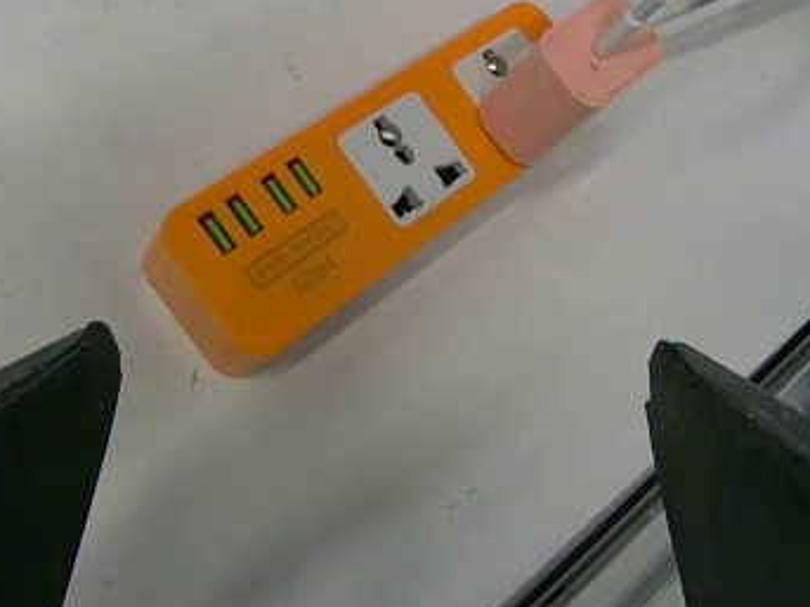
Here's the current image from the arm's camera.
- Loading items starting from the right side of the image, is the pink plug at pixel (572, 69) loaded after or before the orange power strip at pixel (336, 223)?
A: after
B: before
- B: before
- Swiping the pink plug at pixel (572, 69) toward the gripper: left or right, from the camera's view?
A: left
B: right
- A: left
